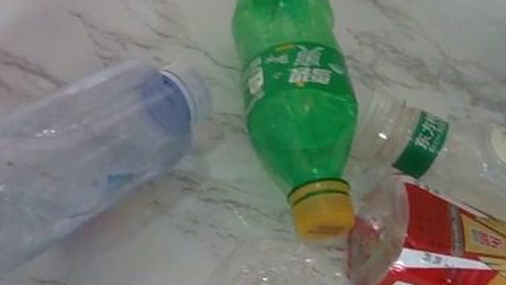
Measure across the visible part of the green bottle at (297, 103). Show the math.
Physical span ≈ 5.7 cm
Opposite edges: (246, 115), (353, 92)
Apparent span = √((353 − 246)² + (115 − 92)²) = 109 px
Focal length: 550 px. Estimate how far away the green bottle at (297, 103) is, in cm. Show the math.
Depth = focal length × physical span ÷ apparent span = 550 × 5.7 ÷ 109 = 28.8 cm
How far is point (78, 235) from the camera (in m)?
0.24
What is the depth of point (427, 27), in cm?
46.7
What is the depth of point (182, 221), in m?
0.27
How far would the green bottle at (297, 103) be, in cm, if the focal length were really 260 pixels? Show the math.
Depth = focal length × physical span ÷ apparent span = 260 × 5.7 ÷ 109 = 13.6 cm
